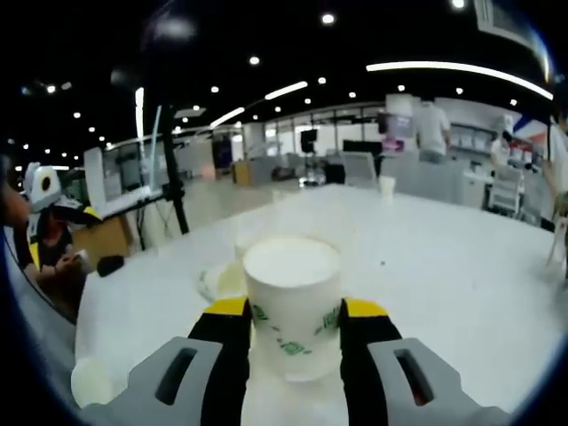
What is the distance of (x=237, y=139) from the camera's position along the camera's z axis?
4.992 m

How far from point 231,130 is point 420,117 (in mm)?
4810

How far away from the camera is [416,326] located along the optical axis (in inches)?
7.12

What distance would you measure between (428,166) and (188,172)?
18.313 feet

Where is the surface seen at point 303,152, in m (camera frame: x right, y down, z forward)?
(0.257, -1.575, 4.497)

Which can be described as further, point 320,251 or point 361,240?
point 361,240

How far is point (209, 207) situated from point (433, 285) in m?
4.018

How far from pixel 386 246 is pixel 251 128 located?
5.423 m

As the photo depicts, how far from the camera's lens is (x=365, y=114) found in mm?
4350

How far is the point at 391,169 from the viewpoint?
2.776 ft

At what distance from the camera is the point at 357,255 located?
14.55 inches

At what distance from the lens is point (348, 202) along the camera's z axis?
28.35 inches

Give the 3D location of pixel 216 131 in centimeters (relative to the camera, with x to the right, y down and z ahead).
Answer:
(-223.6, -244.8, 479.2)

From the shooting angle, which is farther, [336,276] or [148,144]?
[148,144]

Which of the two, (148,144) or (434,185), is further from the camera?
(148,144)

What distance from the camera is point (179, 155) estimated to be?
456.2 cm

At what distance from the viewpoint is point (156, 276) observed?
0.318 m

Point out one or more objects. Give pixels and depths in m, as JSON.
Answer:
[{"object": "lone cup", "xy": [386, 185], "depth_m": 0.710}]
